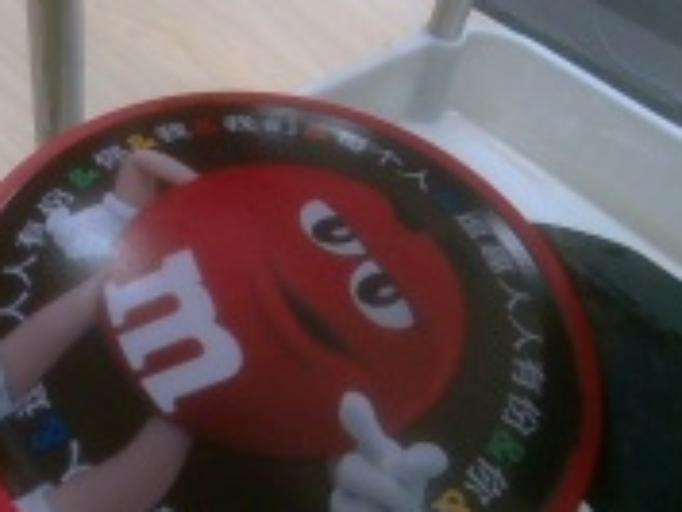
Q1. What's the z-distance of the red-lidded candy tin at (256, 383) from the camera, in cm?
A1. approximately 7.7 centimeters

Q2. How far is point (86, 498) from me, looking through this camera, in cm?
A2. approximately 6.8 centimeters

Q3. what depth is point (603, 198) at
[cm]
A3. approximately 33.1 centimeters

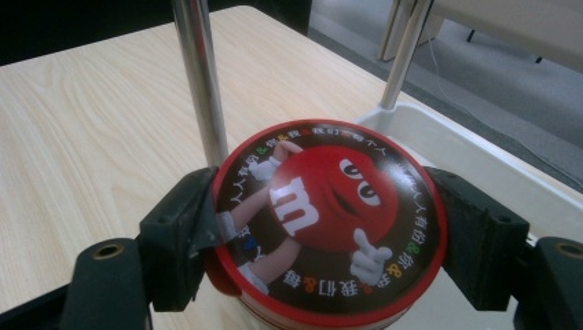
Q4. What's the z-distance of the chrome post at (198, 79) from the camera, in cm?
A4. approximately 11.7 centimeters

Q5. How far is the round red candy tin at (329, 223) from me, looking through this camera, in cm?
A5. approximately 7.6 centimeters

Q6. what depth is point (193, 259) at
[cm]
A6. approximately 7.3 centimeters

